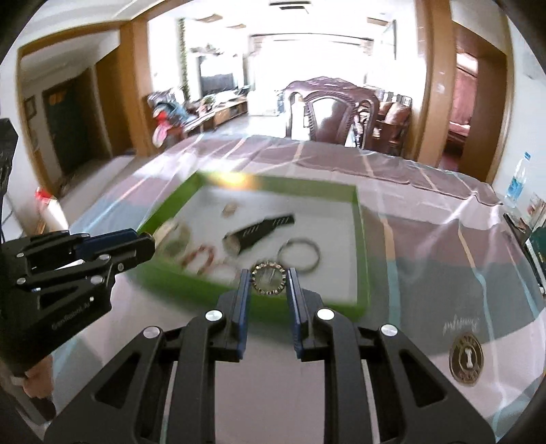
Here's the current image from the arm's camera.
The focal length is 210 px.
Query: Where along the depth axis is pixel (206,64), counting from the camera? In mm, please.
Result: About 3296 mm.
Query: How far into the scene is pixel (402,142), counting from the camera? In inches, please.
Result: That's 79.5 in.
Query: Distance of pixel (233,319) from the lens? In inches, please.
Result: Maybe 3.1 in.
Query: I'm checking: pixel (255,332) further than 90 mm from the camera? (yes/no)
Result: yes
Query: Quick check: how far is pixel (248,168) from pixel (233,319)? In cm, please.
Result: Estimated: 47.7 cm.
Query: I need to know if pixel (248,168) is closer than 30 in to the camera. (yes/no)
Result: yes
